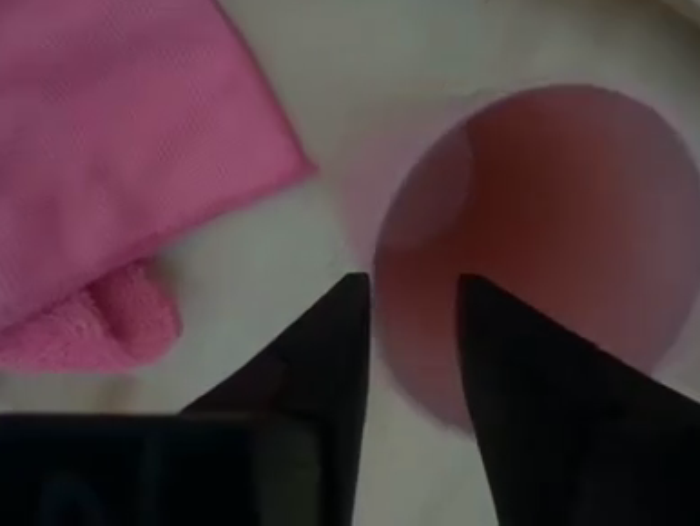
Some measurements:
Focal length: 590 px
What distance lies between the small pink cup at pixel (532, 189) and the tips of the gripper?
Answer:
roughly 6.9 centimeters
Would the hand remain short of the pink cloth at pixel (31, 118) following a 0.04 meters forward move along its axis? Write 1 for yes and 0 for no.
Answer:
1
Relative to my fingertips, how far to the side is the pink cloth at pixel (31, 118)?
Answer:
left: 11.6 centimeters
